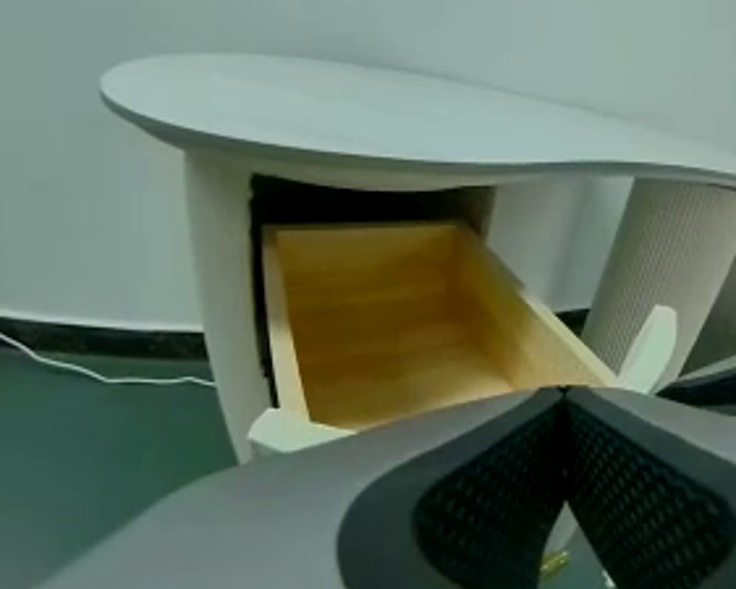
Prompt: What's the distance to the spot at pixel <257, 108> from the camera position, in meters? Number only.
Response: 0.301

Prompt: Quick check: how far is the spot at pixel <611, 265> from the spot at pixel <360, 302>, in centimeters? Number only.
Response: 64.1

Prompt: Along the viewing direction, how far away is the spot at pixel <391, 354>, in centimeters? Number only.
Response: 44.3

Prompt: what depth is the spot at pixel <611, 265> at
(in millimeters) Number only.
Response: 794

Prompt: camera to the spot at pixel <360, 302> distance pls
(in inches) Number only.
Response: 18.8

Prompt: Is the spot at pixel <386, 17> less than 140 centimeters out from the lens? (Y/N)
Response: Y

